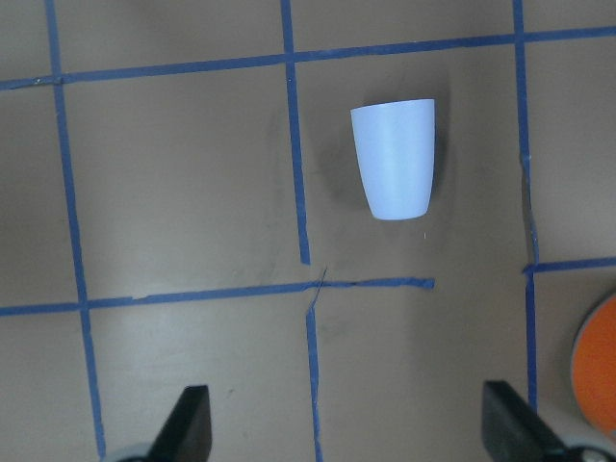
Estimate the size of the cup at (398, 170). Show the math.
True span ≈ 10.8 cm
Edge pixels: (391, 102), (404, 219)
Apparent span = √((404 − 391)² + (219 − 102)²) = 118 px
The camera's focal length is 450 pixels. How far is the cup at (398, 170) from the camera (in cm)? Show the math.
Depth = focal length × true span / apparent span = 450 × 10.8 / 118 = 41.2 cm
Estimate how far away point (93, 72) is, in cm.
46.2
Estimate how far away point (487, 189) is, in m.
0.473
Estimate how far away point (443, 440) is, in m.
0.499
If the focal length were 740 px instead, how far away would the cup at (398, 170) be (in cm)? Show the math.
Depth = focal length × true span / apparent span = 740 × 10.8 / 118 = 67.7 cm
